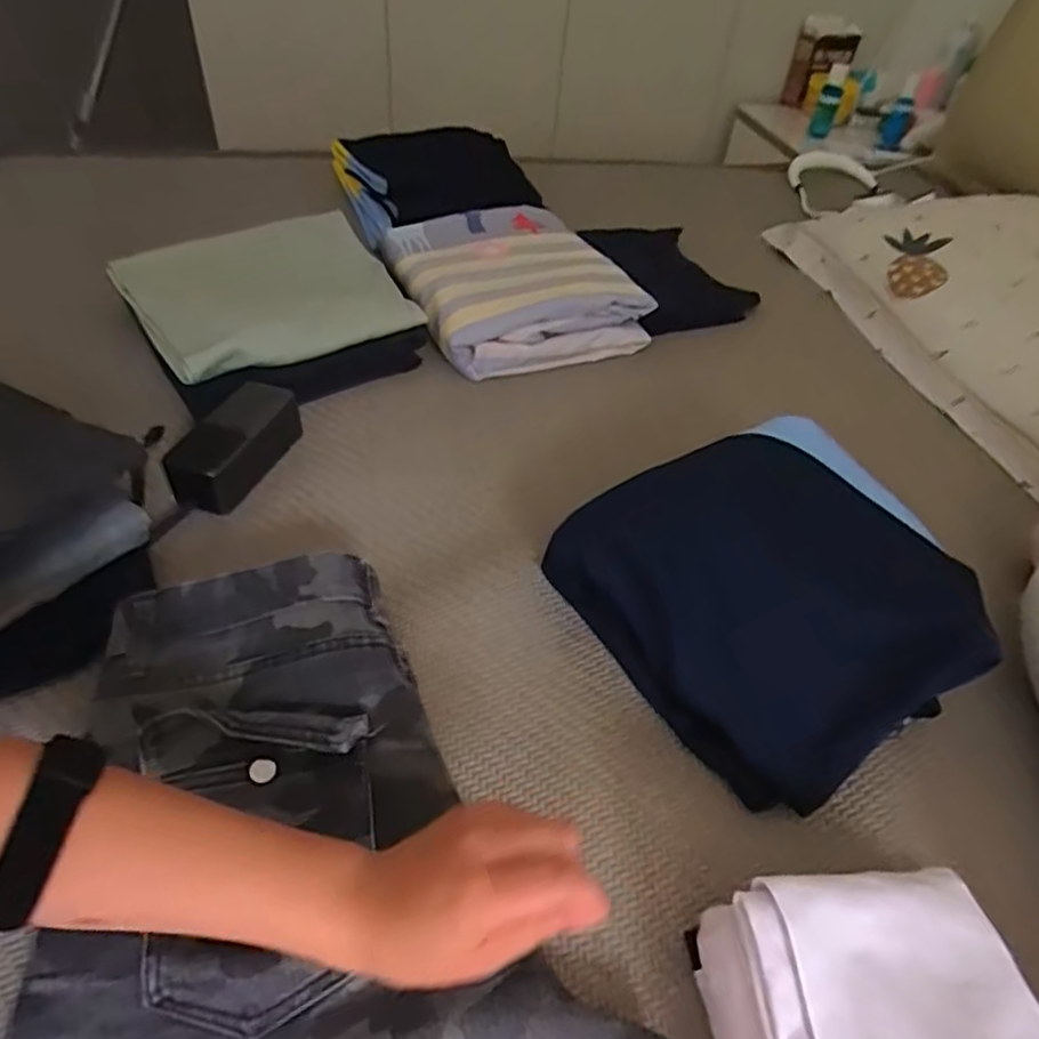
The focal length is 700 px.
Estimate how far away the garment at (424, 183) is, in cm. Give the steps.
Edge pixels: (347, 199), (510, 154)
True span ≈ 24.1 cm
Span in pixels = sqrt((510 - 347)^2 + (199 - 154)^2) = 169 px
Depth = focal length * true span / span in pixels = 700 * 24.1 / 169 = 99.8 cm
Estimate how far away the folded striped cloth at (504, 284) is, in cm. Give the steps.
Edge pixels: (430, 335), (652, 296)
True span ≈ 27.7 cm
Span in pixels = sqrt((652 - 430)^2 + (335 - 296)^2) = 225 px
Depth = focal length * true span / span in pixels = 700 * 27.7 / 225 = 86.2 cm
